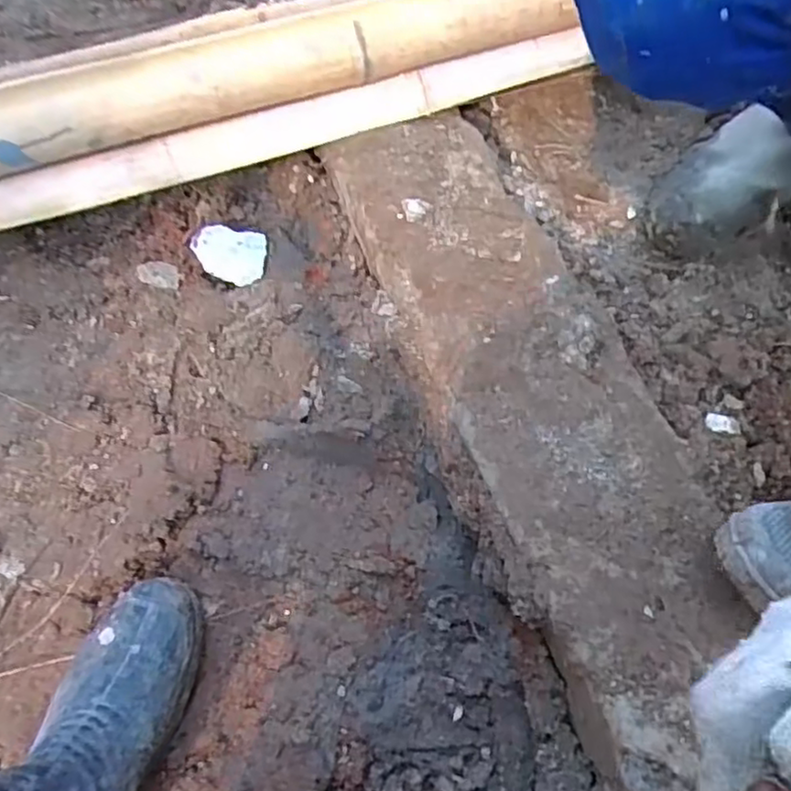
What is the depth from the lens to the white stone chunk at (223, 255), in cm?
71.8
